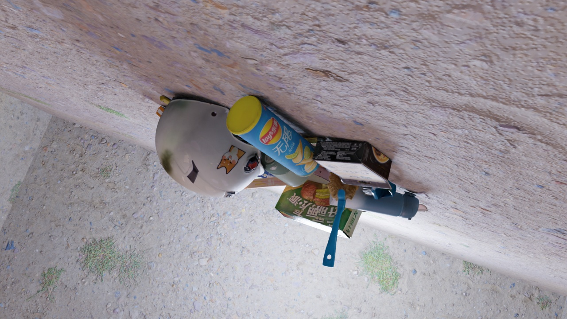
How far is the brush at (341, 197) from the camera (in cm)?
93.8
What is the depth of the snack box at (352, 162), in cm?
78.3
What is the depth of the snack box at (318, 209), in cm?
114.7
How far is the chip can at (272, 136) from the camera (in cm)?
74.8
